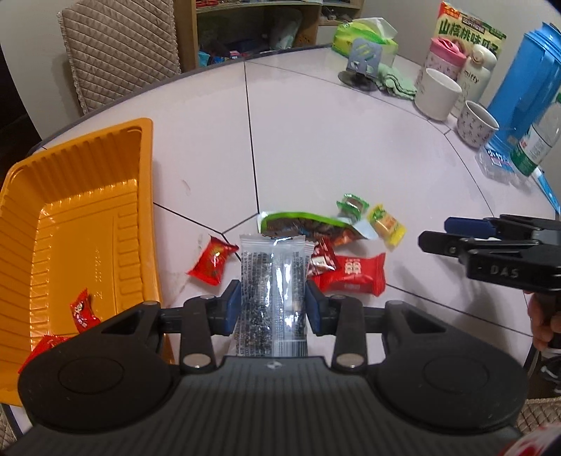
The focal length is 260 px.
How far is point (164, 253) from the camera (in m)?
0.239
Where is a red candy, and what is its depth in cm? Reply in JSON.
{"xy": [212, 260], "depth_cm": 21.7}
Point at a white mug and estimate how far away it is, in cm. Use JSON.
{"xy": [438, 93], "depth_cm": 37.4}
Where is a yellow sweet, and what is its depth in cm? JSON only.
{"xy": [387, 226], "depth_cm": 26.2}
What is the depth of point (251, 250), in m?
0.160
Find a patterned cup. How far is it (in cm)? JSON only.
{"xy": [477, 123], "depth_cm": 35.0}
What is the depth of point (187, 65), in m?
0.853
